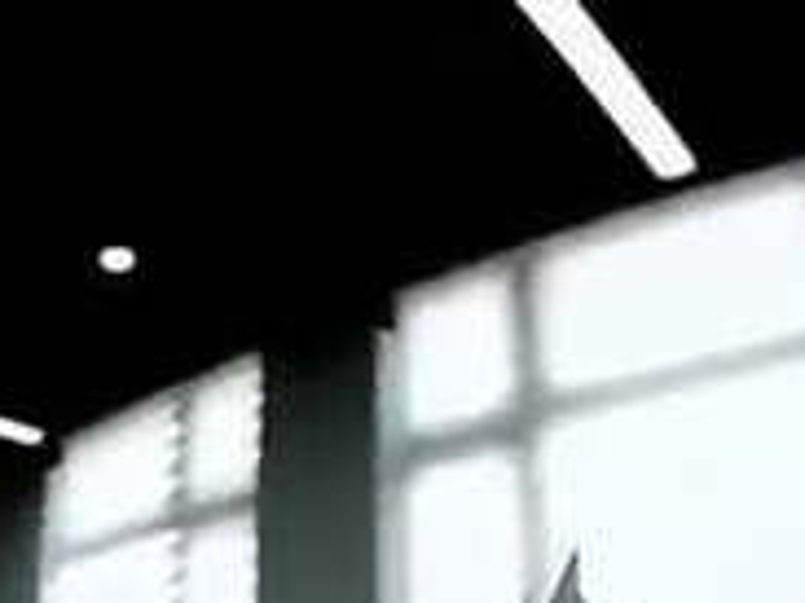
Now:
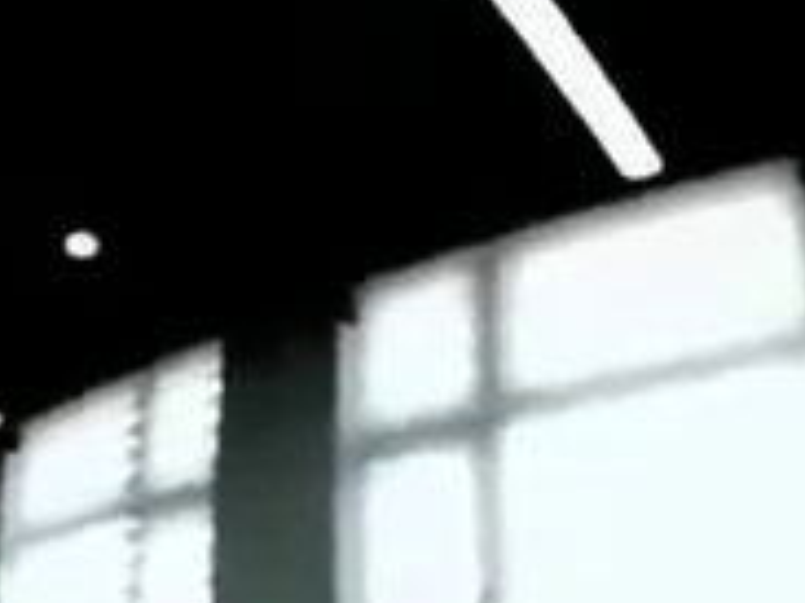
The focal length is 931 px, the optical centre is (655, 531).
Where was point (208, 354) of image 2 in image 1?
[248, 366]
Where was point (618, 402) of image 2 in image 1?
[656, 402]
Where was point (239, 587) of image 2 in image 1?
[283, 597]
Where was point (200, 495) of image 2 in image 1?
[242, 506]
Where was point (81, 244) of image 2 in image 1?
[115, 258]
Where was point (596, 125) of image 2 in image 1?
[625, 124]
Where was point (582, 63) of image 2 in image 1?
[609, 62]
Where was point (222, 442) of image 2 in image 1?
[263, 453]
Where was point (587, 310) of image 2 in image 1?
[623, 310]
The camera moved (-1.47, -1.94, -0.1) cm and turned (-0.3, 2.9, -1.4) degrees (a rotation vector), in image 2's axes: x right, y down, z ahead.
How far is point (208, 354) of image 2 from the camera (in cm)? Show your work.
Match in image 1: (248, 366)
Lens distortion: too large to triangulate
Depth ≈ 359.4 cm
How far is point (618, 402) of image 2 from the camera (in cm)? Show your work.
Match in image 1: (656, 402)
Lens distortion: small
With the camera's turn undone = (656, 402) rotated by (0.3, -2.9, 1.4) degrees = (612, 396)
Disparity in x = 612 - 618 = -6 px, too small to triangulate
Depth ≈ 287.7 cm
